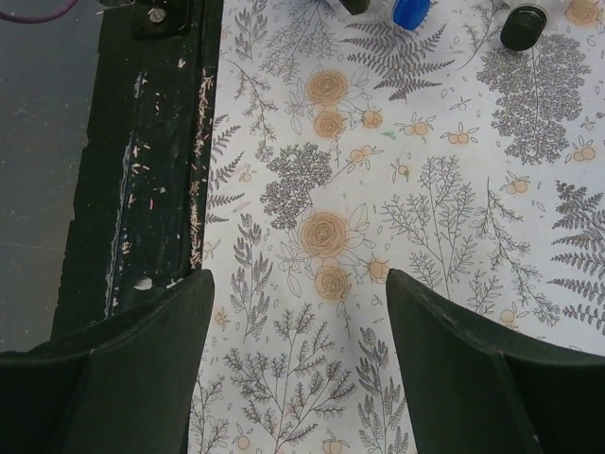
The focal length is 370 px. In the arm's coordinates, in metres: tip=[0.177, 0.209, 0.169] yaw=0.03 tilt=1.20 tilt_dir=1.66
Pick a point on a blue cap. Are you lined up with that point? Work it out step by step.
Blue cap: pixel (412, 13)
Where the gripper would land if lowered vertically: (332, 316)
Gap right in the image ≈ 0.079 m
Gap up in the image ≈ 0.250 m
Image right, in the arm's axes = (cos(yaw), sin(yaw)) = (cos(0.03), sin(0.03)) = (1.000, 0.030)
Image up, in the arm's axes = (-sin(yaw), cos(yaw)) = (-0.030, 1.000)
Move = gap right * image right + gap up * image up = 0.079 * (1.000, 0.030) + 0.250 * (-0.030, 1.000) = (0.072, 0.252) m
Target = tip + move = (0.177, 0.209) + (0.072, 0.252) = (0.249, 0.461) m
Length of the move = sqrt(0.072^2 + 0.252^2) = 0.262 m
Lined up (within 0.02 m)? 0.262 >= 0.02, so no
